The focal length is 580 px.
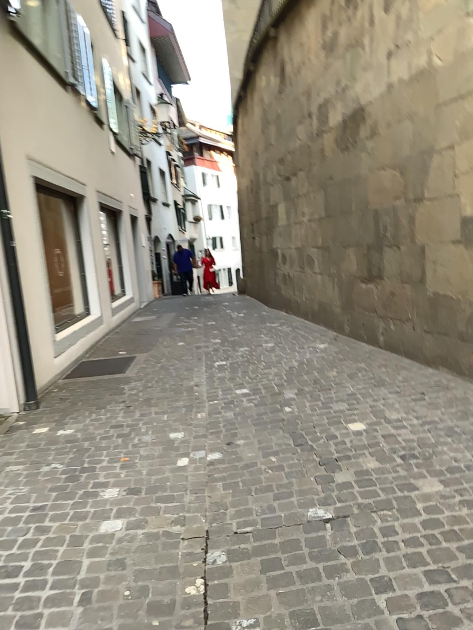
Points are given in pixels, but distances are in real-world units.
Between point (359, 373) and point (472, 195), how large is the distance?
153cm

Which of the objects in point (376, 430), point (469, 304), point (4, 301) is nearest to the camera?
point (376, 430)

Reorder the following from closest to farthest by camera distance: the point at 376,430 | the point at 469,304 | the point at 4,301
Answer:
the point at 376,430, the point at 469,304, the point at 4,301

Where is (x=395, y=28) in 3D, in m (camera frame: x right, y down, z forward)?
(1.29, -2.33, 4.69)

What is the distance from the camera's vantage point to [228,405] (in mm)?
4250

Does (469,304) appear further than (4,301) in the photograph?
No

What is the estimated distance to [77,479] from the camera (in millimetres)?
3170

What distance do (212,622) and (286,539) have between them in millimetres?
512

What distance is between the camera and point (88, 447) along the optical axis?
3668 millimetres

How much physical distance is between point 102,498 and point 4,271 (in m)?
2.47

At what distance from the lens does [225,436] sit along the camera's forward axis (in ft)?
12.0

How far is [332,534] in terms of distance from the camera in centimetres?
235

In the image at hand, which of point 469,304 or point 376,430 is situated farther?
point 469,304

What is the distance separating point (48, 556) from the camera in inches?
95.9

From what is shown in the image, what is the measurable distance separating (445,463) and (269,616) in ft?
4.22

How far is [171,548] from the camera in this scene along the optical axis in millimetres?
2429

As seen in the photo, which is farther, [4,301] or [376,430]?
[4,301]

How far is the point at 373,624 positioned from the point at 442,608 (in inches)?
8.9

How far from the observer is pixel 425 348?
460 centimetres

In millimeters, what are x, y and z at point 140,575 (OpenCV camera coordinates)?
(-365, 999, 2258)

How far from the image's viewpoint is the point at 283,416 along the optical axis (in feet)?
12.6

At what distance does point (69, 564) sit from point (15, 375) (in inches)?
102

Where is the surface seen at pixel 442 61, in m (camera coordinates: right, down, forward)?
(1.45, -1.78, 4.06)
